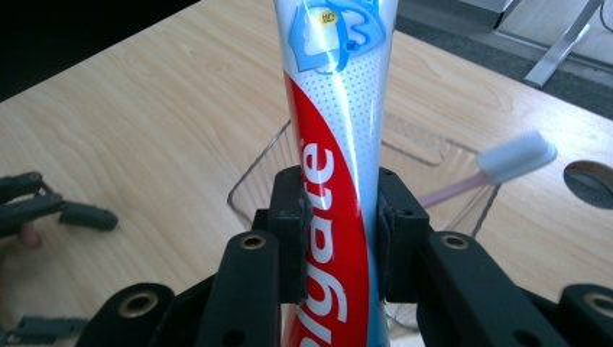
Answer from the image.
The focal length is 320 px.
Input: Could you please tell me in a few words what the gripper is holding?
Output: A Colgate toothpaste tube
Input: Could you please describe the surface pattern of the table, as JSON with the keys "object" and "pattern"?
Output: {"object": "table", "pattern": "light wood grain"}
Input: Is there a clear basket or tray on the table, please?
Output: Yes, a clear basket-like tray is on the table.
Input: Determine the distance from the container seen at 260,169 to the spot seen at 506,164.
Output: The straight-line distance between the container seen at 260,169 and the spot seen at 506,164 is 20 centimeters.
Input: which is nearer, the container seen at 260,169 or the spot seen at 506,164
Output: Of the spot seen at 506,164 and the container seen at 260,169, the one nearer the lens is the spot seen at 506,164.
